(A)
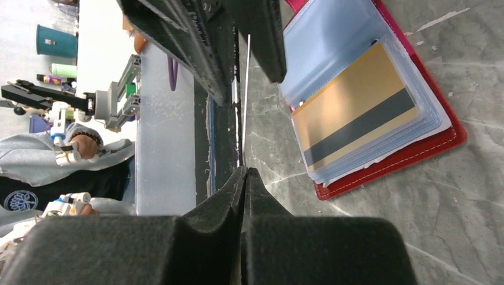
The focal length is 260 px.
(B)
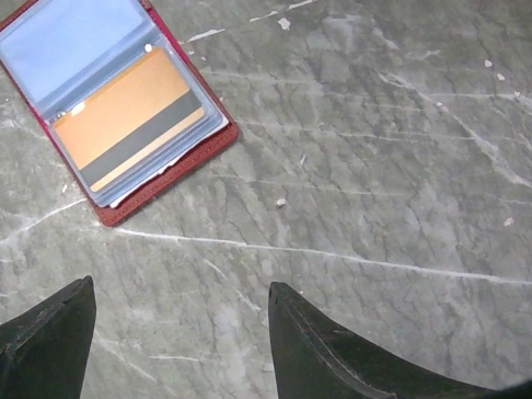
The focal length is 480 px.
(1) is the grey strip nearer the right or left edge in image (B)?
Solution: left
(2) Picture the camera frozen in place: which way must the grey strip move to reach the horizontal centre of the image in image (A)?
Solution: left
